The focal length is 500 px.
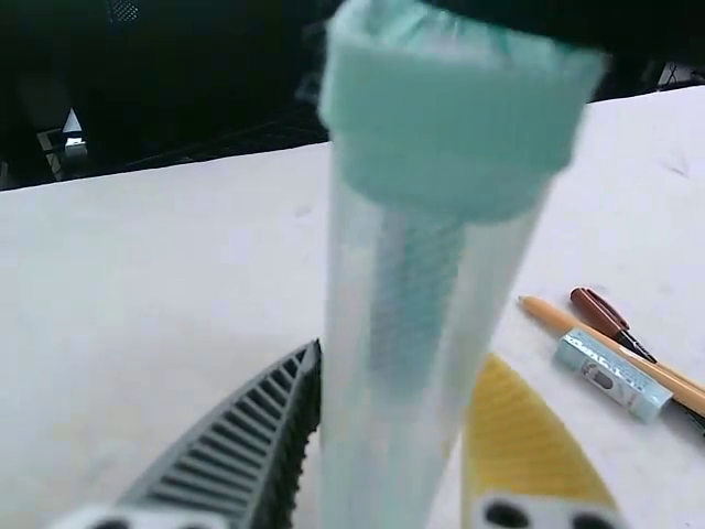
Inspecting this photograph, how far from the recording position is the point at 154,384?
0.954 feet

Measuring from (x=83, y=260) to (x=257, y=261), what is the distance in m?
0.131

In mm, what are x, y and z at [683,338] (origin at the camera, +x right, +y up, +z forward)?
(211, -47, 317)

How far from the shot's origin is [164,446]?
0.261 m

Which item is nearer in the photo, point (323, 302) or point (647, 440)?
point (647, 440)

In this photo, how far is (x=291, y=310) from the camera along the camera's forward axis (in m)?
0.337

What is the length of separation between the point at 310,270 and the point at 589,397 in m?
0.199

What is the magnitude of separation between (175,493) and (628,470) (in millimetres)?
246

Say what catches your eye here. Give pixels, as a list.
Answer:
- pouch (452, 122)

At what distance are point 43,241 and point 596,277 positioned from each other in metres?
0.423

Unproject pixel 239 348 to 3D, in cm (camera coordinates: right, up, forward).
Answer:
(-7.0, -5.2, 31.1)

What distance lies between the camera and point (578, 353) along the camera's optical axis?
0.962ft

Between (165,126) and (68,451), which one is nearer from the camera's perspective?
(68,451)

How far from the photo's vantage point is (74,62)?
24.49 inches

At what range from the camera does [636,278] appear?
36.2 cm

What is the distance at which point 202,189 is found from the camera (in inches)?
17.87

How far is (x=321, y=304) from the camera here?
34.0 cm

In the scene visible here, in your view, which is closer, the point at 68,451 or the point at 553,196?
the point at 68,451
